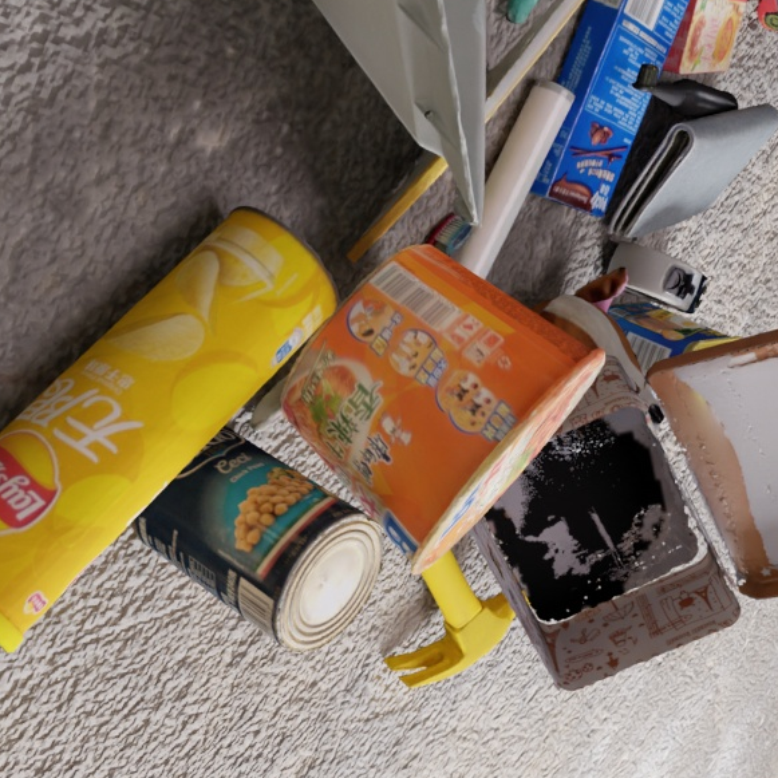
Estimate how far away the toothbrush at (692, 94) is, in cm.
83.6
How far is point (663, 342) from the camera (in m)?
0.92
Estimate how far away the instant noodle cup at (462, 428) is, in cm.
64.0
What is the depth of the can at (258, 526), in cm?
61.5
